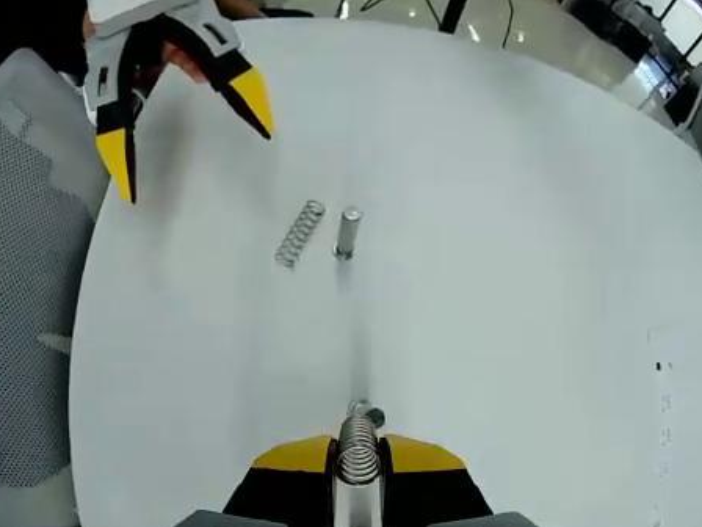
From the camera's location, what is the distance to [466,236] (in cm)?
26.5

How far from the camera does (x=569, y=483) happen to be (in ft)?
0.627

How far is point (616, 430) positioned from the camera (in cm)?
21.2

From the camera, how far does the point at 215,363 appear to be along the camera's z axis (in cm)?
20.7

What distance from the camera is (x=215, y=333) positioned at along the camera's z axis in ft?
0.705

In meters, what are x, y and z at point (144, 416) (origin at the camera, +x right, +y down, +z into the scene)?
(-0.148, 0.106, 0.185)

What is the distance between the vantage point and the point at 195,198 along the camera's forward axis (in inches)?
9.98

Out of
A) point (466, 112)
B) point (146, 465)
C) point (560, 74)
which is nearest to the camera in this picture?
point (146, 465)

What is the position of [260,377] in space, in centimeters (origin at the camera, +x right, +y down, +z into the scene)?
(-6.0, 7.5, 20.7)

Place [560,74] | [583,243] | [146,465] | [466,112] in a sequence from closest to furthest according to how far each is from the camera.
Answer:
[146,465] < [583,243] < [466,112] < [560,74]

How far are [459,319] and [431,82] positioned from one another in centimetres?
27.7

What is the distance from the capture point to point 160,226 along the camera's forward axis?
24.2cm

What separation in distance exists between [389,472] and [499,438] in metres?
0.178

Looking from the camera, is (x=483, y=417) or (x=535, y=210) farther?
(x=535, y=210)

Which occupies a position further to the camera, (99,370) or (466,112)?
(466,112)

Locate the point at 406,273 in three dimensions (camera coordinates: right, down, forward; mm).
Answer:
(42, 7, 246)

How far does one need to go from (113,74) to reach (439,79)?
13.37 inches

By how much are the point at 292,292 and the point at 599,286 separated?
0.964 ft

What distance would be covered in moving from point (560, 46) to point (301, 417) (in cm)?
299.2

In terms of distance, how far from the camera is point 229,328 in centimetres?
21.7

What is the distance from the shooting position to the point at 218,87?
18.4 cm

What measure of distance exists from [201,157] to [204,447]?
0.789 ft
